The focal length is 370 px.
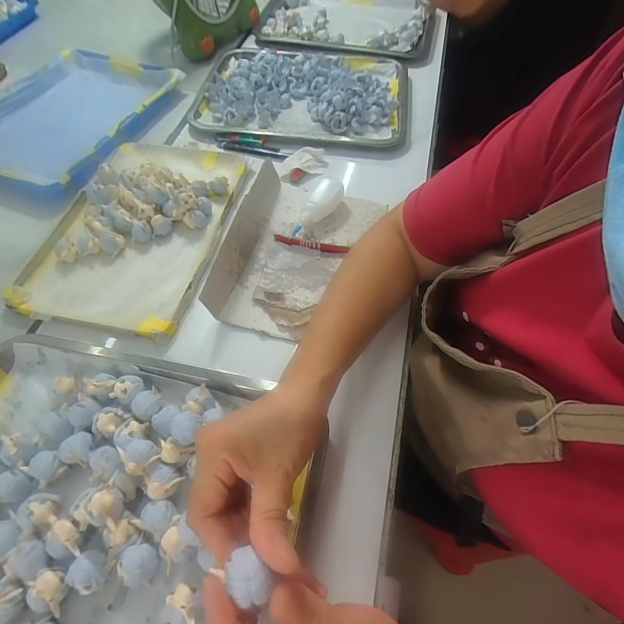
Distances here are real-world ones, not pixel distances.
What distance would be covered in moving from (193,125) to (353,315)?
0.463 metres

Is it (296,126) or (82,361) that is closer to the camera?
(82,361)

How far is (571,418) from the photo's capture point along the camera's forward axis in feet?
0.676

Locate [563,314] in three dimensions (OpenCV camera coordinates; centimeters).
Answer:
(15.5, 0.2, 22.6)

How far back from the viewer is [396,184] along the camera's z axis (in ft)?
1.909

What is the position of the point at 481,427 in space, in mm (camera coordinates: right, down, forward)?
(122, 83, 263)

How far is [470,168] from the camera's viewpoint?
0.933ft

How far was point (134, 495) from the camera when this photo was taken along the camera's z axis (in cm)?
30.3

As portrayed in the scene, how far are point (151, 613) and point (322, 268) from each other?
0.355m

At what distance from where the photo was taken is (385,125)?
60.9 centimetres

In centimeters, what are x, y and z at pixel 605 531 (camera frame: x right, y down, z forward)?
(15.9, 11.9, 19.8)

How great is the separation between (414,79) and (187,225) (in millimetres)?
542

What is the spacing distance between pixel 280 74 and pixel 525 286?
0.601 meters

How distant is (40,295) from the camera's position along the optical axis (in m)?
0.416

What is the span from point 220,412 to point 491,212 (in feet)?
0.945

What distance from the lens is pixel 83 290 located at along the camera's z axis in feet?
1.398

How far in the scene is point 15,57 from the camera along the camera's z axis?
2.444 ft

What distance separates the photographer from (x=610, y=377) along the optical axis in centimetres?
19.7

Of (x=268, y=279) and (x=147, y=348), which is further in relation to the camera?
(x=268, y=279)

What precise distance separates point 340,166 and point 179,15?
41.9 cm

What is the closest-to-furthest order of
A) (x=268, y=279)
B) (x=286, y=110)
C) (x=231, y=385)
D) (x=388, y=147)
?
(x=231, y=385)
(x=268, y=279)
(x=388, y=147)
(x=286, y=110)

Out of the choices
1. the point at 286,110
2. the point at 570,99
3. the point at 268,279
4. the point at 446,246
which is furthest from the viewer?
the point at 286,110

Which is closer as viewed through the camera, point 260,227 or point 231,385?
point 231,385
